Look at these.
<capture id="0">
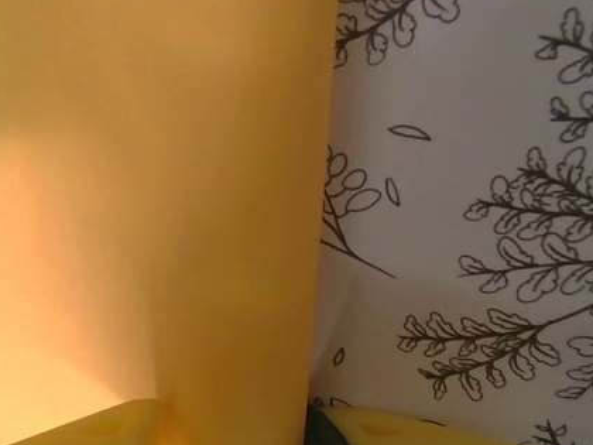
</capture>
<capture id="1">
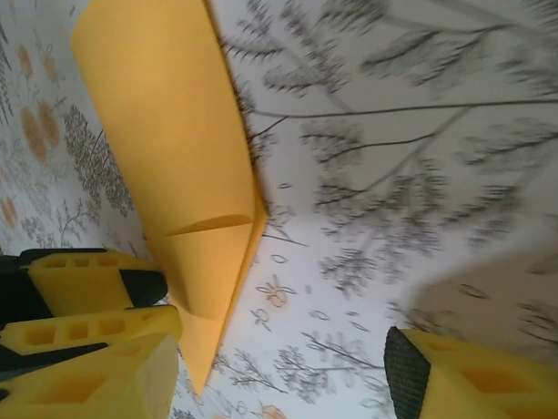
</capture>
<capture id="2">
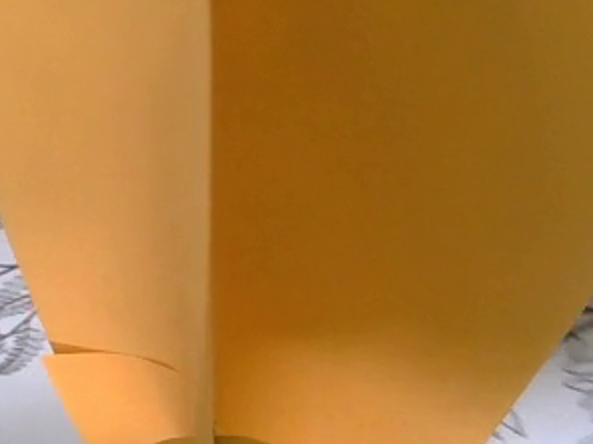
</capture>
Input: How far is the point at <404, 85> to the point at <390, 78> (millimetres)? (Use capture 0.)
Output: Estimated: 2 mm.
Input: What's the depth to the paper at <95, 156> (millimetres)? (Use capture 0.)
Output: The depth is 79 mm.
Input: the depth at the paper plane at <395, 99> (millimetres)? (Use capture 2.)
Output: 96 mm, roughly.
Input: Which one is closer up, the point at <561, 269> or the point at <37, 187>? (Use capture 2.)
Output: the point at <561, 269>
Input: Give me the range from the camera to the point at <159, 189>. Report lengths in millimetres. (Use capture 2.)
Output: About 116 mm.
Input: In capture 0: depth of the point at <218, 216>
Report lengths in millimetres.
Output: Looks like 76 mm.
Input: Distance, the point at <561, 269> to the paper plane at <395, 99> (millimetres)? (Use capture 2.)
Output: 28 mm or so.
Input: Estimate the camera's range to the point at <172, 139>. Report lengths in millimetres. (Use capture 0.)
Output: 74 mm.
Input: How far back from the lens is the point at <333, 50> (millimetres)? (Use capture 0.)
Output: That's 67 mm.
